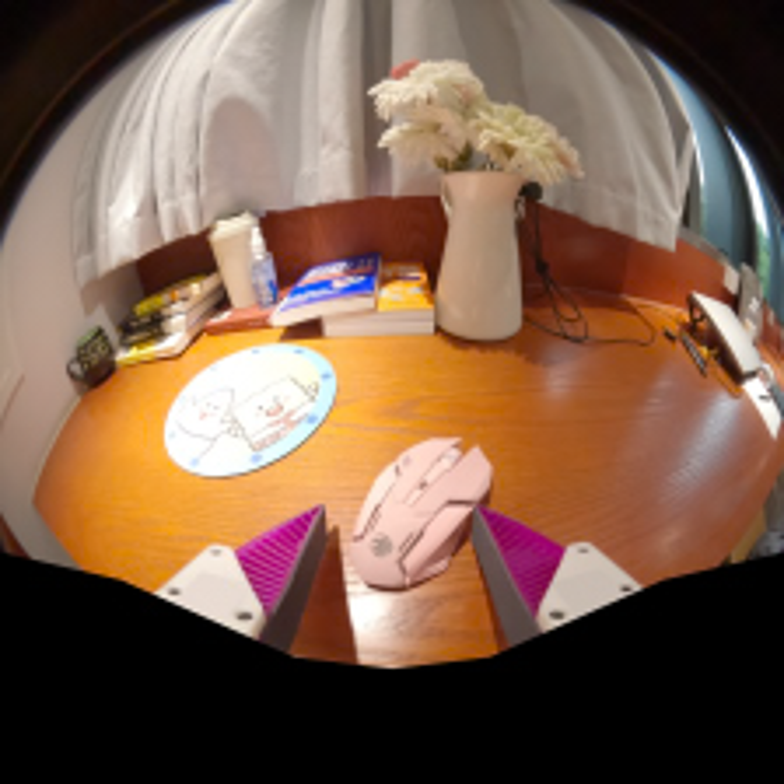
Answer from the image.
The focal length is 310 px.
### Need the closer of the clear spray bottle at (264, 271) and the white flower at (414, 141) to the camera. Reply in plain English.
The white flower is closer to the camera.

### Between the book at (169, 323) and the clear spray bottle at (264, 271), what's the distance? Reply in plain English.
approx 20.2 cm

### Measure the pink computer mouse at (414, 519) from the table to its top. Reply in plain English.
Its top is 4.0 cm up.

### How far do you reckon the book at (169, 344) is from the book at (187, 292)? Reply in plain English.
~9.6 cm

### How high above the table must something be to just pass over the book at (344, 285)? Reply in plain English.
Its top is 6.2 cm up.

